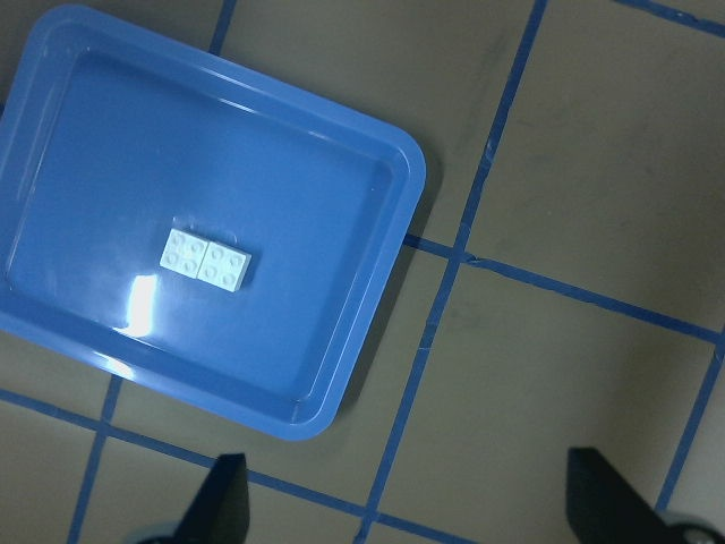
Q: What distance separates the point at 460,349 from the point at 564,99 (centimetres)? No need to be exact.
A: 22
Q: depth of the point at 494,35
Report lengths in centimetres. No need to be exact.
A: 43
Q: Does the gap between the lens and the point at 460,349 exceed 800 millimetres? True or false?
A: False.
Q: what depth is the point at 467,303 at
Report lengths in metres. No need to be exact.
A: 0.44
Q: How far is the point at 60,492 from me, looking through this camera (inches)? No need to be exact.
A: 18
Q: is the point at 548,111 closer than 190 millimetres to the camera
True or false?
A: False.
